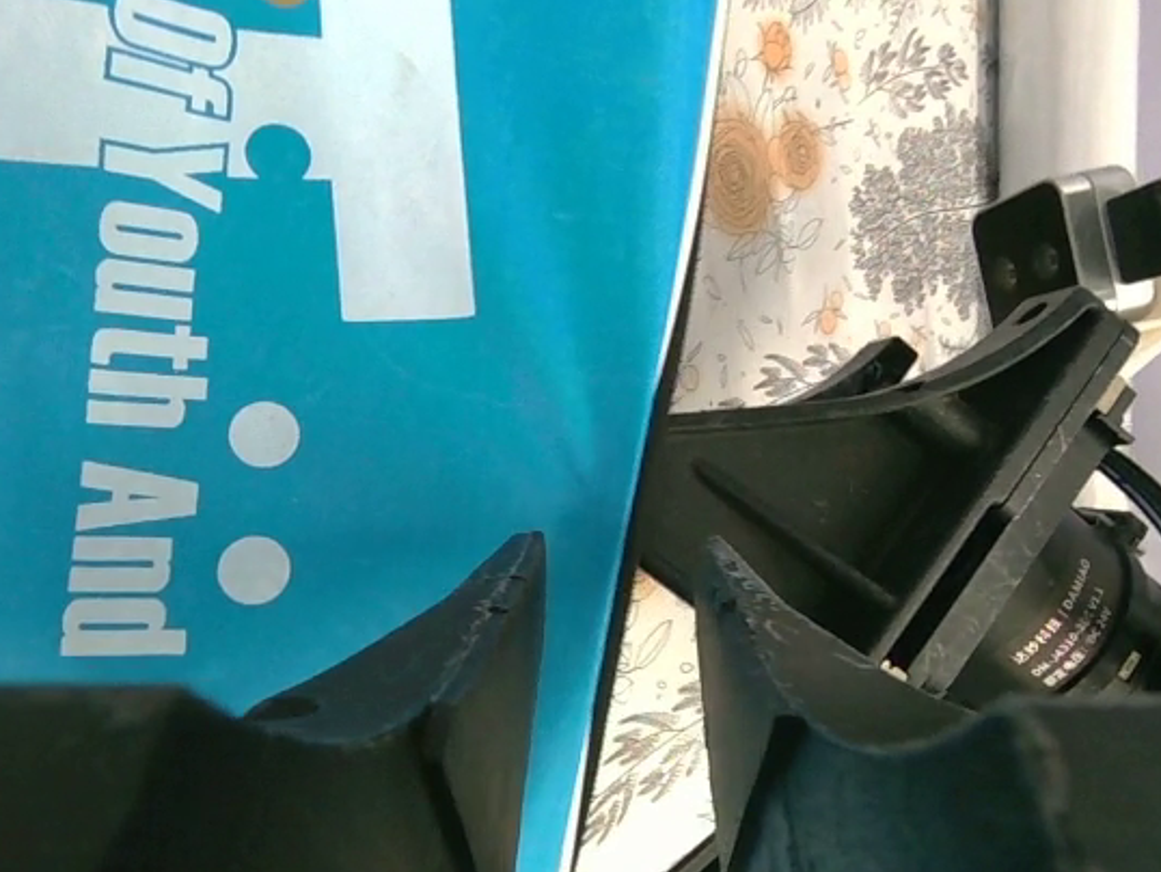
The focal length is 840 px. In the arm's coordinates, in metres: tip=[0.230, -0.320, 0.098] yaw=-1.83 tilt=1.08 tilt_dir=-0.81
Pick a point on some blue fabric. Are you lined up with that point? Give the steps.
Blue fabric: at (458, 434)
Spot straight below the gripper: (544, 546)
Gap right in the image ~ -0.010 m
Gap up in the image ~ 0.021 m
Image right, in the arm's axes = (cos(yaw), sin(yaw)) = (cos(-1.83), sin(-1.83)) = (-0.256, -0.967)
Image up, in the arm's axes = (-sin(yaw), cos(yaw)) = (0.967, -0.256)
Move = gap right * image right + gap up * image up = -0.010 * (-0.256, -0.967) + 0.021 * (0.967, -0.256) = (0.023, 0.004) m
Target = tip + move = (0.230, -0.320) + (0.023, 0.004) = (0.253, -0.316) m
Distance to move = sqrt(0.023**2 + 0.004**2) = 0.023 m
Lined up (within 0.02 m)? 0.023 >= 0.02, so no
